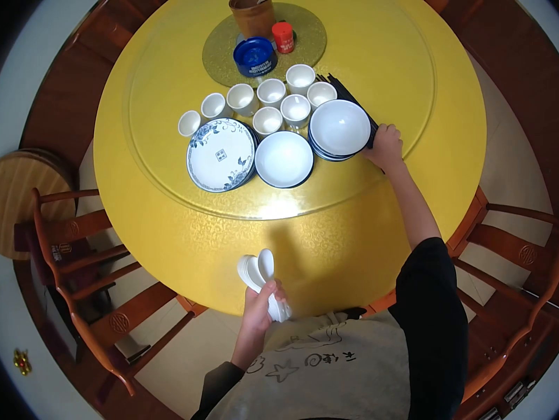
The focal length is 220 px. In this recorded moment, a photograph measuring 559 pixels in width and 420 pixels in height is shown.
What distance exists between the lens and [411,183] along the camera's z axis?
34.5 centimetres

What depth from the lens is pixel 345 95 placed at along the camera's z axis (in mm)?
448

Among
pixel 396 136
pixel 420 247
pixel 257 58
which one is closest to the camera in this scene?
pixel 420 247

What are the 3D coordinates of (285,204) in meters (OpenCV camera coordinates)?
(0.015, -0.012, 0.518)

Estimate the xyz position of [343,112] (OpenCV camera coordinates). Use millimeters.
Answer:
(117, -183, 360)

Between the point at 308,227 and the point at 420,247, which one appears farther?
the point at 308,227

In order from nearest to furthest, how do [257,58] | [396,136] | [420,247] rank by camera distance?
[420,247]
[396,136]
[257,58]

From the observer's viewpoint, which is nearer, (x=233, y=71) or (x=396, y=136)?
(x=396, y=136)

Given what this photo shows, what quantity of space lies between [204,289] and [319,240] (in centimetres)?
36.4

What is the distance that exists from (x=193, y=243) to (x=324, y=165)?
1.351 feet

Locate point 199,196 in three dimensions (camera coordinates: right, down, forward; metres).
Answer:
(-0.216, -0.036, 0.553)

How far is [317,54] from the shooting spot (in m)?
0.465

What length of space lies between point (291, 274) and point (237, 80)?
1.749 ft

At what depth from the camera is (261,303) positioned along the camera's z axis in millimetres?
341

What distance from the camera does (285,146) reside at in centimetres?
40.9

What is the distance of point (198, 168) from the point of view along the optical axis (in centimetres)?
44.8

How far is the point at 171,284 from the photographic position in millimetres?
601

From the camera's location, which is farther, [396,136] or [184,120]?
[184,120]

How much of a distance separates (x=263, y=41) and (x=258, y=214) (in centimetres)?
44.8

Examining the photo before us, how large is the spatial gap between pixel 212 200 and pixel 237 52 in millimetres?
401

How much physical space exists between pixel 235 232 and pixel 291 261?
0.534ft

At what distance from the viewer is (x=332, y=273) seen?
0.528 metres

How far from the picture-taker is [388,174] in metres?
0.367
